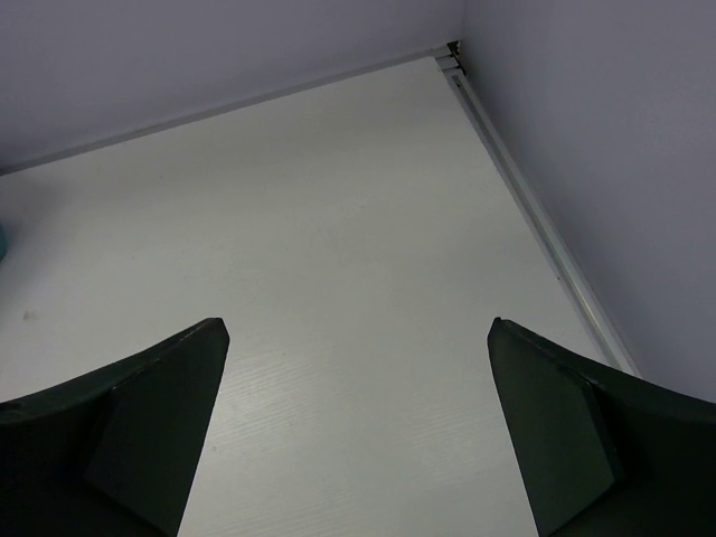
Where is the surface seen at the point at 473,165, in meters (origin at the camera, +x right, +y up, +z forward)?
(0.153, 0.130, 0.563)

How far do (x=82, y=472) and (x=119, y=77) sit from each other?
666 mm

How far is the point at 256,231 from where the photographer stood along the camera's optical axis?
1.817 feet

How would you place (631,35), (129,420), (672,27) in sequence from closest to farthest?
1. (129,420)
2. (672,27)
3. (631,35)

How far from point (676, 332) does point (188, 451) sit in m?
0.438

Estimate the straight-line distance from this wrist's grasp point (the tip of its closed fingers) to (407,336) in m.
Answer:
0.329

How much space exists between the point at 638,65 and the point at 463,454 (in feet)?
1.207

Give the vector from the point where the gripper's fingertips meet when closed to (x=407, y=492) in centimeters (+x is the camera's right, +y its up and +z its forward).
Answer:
(4.9, -18.6, 25.2)

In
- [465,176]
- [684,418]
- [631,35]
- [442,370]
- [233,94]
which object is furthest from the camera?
[233,94]

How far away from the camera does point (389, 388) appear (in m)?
0.446

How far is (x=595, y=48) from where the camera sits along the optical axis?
0.396 metres

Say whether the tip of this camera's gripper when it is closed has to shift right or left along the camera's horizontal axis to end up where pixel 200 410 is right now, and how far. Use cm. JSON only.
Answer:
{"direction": "left", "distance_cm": 4.4}

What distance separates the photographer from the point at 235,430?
444 mm

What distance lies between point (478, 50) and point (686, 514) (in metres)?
0.678

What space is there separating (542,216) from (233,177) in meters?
0.401

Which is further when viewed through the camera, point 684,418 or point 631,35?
point 631,35

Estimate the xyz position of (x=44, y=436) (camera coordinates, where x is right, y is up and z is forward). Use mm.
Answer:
(-46, -25, 65)

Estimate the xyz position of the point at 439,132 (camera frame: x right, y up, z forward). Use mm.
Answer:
(115, 181, 594)

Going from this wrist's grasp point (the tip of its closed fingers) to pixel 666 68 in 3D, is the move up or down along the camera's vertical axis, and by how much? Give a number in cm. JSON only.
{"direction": "up", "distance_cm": 17.1}

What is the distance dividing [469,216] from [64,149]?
0.610 metres

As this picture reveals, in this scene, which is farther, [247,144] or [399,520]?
[247,144]

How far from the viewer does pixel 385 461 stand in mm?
416

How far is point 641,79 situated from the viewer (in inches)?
14.01

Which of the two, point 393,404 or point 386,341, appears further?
point 386,341

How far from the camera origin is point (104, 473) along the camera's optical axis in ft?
0.262

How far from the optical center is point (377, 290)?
1.632 ft

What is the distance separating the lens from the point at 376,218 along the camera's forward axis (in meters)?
0.542
